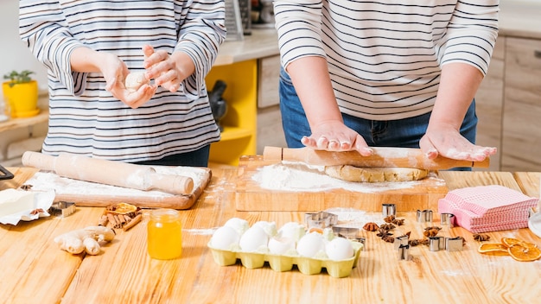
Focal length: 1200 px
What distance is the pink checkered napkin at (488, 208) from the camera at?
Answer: 207 centimeters
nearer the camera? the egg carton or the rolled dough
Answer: the egg carton
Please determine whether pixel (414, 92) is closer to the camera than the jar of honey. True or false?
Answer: false
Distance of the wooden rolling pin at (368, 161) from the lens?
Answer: 221 centimeters
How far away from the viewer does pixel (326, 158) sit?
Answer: 219 centimeters
